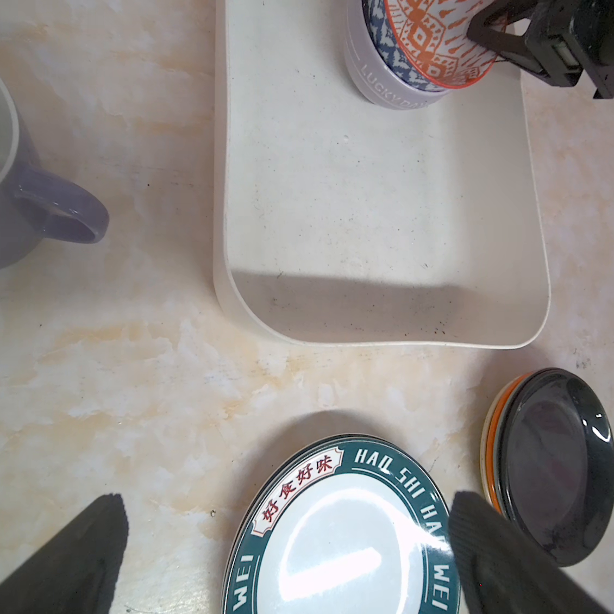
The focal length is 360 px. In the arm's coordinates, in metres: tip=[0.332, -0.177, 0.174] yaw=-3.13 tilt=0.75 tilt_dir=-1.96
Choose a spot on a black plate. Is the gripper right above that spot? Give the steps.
Black plate: at (556, 457)
Going straight down, the gripper lands at: (194, 444)
Error right in the picture ≈ 0.320 m
Error up in the picture ≈ -0.023 m
Picture right, in the arm's axes = (cos(yaw), sin(yaw)) = (cos(-3.13), sin(-3.13)) = (-1.000, -0.012)
Picture up, in the arm's axes = (-sin(yaw), cos(yaw)) = (0.012, -1.000)
Move = error right · picture right + error up · picture up = 0.320 · (-1.000, -0.012) + (-0.023) · (0.012, -1.000) = (-0.320, 0.019) m
Goal = tip + move = (0.332, -0.177) + (-0.320, 0.019) = (0.012, -0.158) m
Distance to move = √((-0.320)² + 0.019²) = 0.321 m
Lined up (within 0.02 m)? 0.321 ≥ 0.02, so no
